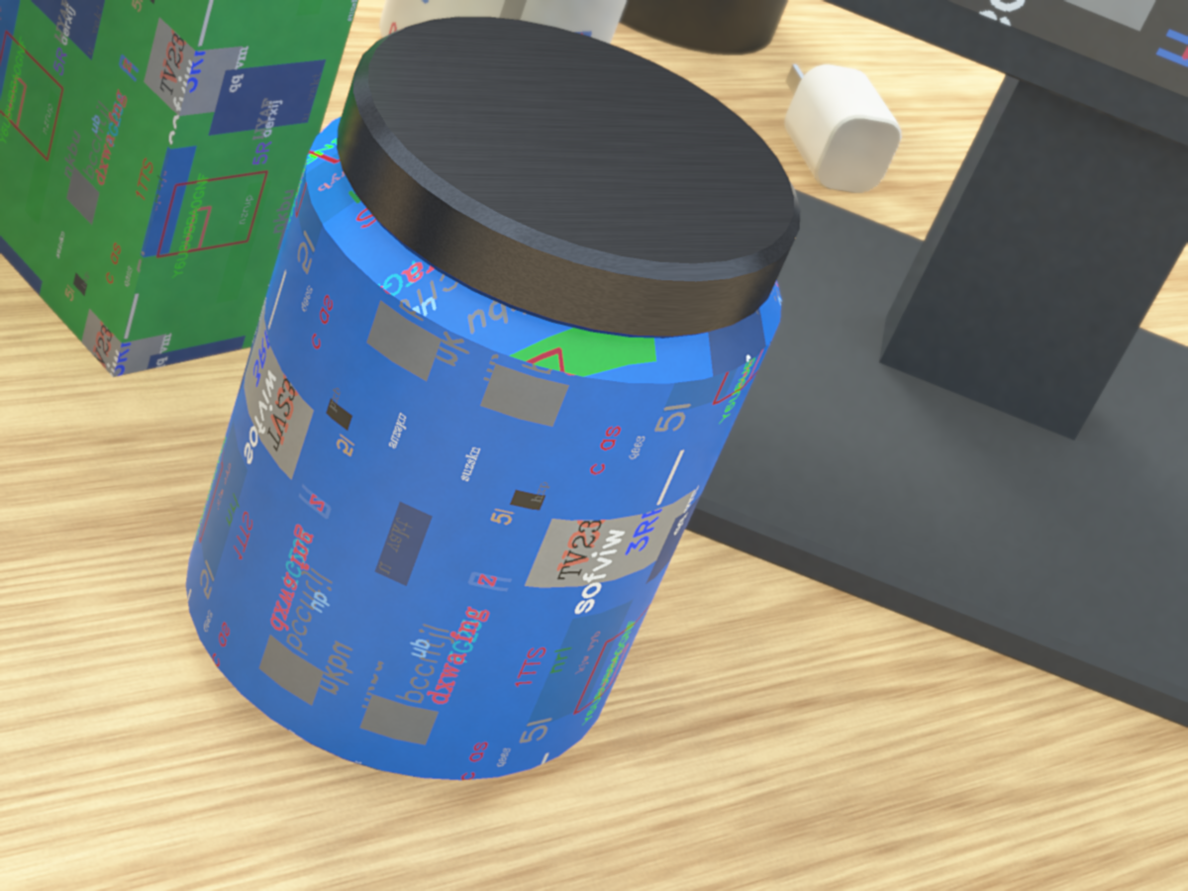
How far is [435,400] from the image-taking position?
35.7cm

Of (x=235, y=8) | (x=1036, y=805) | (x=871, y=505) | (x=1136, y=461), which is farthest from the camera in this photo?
(x=1136, y=461)

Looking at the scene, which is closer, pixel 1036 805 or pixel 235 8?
pixel 235 8

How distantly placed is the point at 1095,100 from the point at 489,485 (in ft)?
0.719

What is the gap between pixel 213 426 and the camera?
0.476m

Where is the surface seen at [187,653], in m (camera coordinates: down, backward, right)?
(0.040, -0.418, -0.077)

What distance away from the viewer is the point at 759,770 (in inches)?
17.54

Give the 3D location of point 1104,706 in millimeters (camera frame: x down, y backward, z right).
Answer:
(60, -502, 116)

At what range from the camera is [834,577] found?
0.500 metres

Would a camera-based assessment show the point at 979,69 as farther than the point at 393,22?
Yes

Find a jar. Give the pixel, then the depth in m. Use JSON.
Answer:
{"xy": [484, 394], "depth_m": 0.354}

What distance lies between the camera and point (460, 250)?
346mm

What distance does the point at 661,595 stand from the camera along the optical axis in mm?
480

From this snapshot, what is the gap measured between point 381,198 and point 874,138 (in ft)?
1.081

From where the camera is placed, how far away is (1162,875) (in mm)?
461

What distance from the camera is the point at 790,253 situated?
603 mm

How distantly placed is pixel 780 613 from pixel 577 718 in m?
0.088

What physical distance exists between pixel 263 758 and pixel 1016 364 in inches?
9.70
